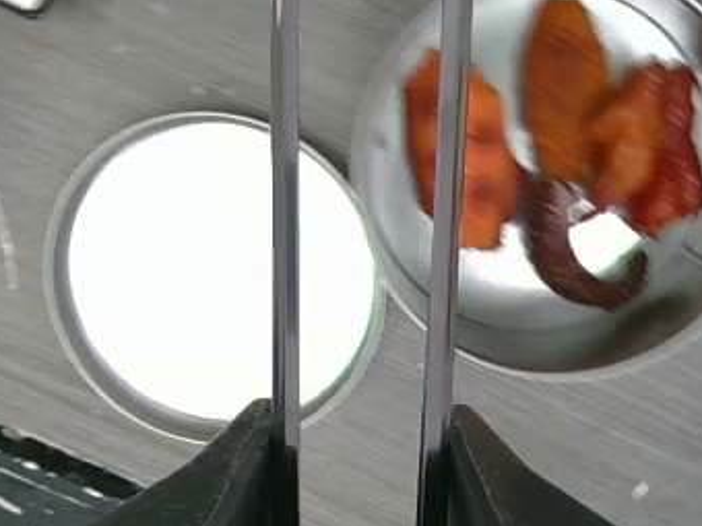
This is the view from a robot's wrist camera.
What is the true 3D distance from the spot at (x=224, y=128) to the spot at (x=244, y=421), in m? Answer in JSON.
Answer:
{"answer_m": 0.214}
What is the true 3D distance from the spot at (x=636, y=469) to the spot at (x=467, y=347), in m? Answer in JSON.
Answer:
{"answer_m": 0.095}
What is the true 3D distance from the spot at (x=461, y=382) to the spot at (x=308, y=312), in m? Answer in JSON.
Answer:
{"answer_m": 0.072}
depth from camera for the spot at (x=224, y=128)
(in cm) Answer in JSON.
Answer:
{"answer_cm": 32.7}
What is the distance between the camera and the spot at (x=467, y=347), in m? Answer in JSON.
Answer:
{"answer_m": 0.329}
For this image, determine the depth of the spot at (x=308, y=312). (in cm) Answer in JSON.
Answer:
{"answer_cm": 34.0}
